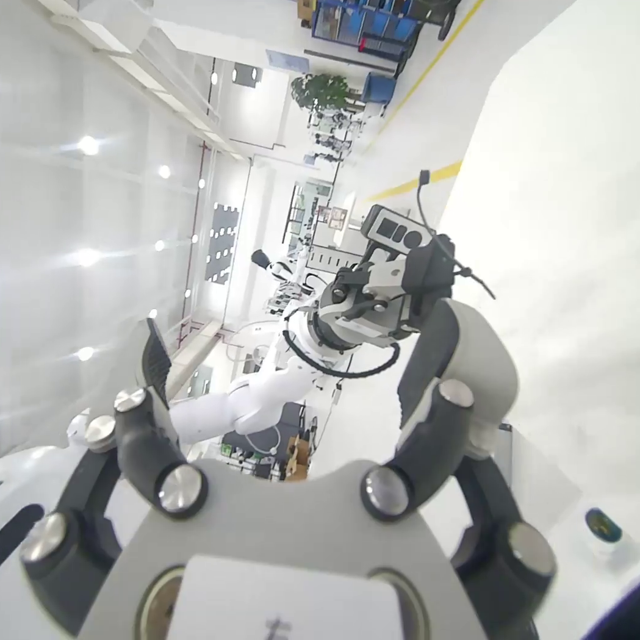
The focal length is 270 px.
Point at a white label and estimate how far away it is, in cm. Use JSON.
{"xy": [225, 598], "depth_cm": 4.6}
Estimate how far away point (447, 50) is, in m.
2.693
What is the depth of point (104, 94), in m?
4.672
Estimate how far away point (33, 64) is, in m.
3.692
